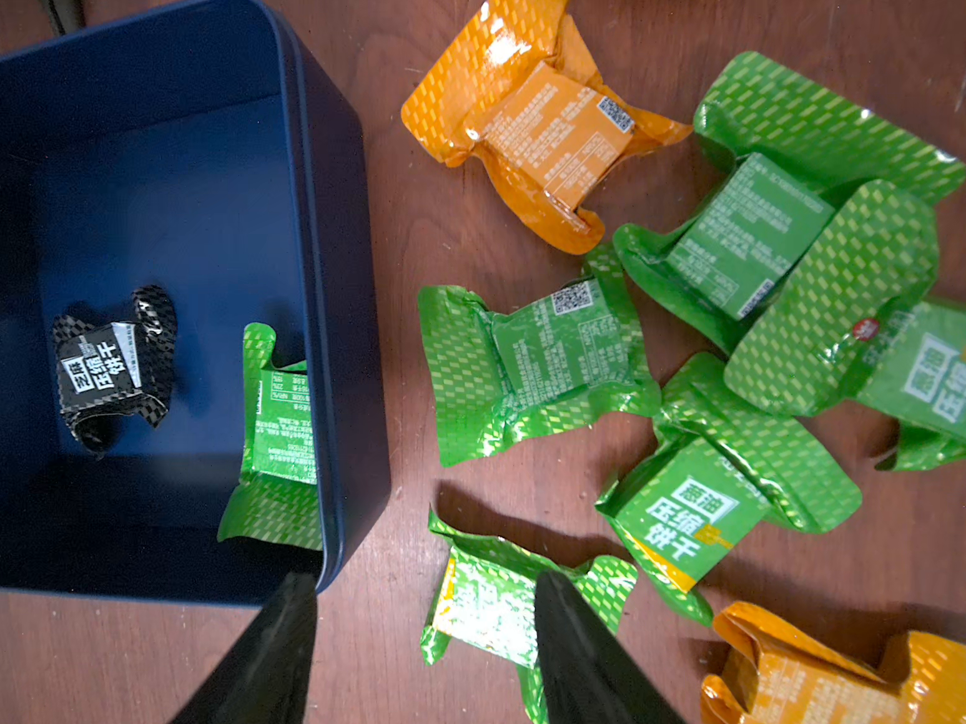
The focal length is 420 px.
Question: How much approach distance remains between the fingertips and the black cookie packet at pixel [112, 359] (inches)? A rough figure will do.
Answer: 4in

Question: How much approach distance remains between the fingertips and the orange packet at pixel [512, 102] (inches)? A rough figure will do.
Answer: 4in

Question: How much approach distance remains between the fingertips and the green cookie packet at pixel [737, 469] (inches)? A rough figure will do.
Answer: 2in

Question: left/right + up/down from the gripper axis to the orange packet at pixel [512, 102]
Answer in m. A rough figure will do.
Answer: Right: 0.03m, up: 0.10m

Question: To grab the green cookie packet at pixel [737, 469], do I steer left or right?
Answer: Right

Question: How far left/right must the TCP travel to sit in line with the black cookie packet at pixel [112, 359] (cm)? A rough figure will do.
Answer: Left: 15cm

